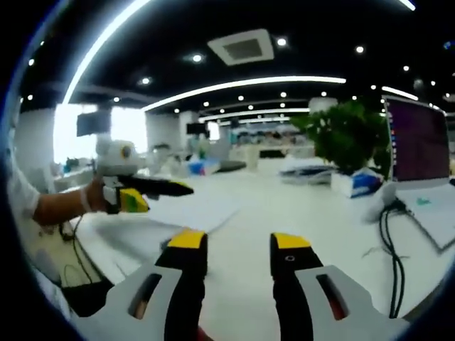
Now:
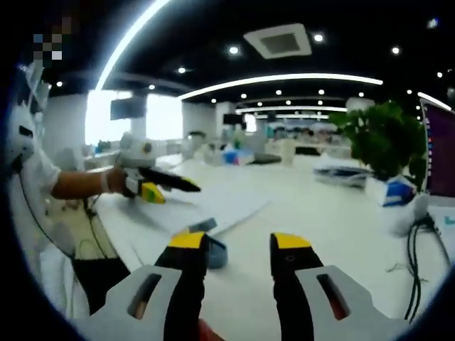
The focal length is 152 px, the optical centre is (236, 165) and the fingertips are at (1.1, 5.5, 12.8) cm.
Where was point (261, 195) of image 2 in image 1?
[231, 202]
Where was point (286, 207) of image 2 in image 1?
[255, 211]
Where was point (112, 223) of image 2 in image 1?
[94, 243]
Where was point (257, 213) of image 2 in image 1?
[228, 221]
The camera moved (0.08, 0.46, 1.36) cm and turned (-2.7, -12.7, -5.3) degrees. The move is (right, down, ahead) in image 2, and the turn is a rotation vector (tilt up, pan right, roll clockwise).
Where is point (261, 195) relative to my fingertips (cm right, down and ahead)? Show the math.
In image 1: (231, 202)
Lens distortion: small
Without the rotation = (231, 202) rotated by (2.7, 12.7, 5.3) degrees = (262, 196)
Disparity in x = 262 - 261 = 1 px, too small to triangulate
Estimated depth ≈ 35.8 cm
Right of the camera ≈ 6.2 cm
Down from the camera ≈ 7.1 cm
Offset = (right, down, depth) - fingertips = (6.2, 7.1, 35.8) - (1.1, 5.5, 12.8) = (5.1, 1.6, 23.0) cm
Is that point where the fingertips would close? no
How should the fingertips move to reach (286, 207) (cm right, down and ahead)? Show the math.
In image 1: (255, 211)
Lens distortion: small
Without the rotation = (255, 211) rotated by (2.7, 12.7, 5.3) degrees = (286, 209)
Disparity in y = 209 - 207 = 2 px, too small to triangulate
Estimated depth ≈ 28.8 cm
Right of the camera ≈ 10.1 cm
Down from the camera ≈ 8.5 cm
Offset = (right, down, depth) - fingertips = (10.1, 8.5, 28.8) - (1.1, 5.5, 12.8) = (9.0, 3.0, 16.0) cm
Is that point where the fingertips would close? no
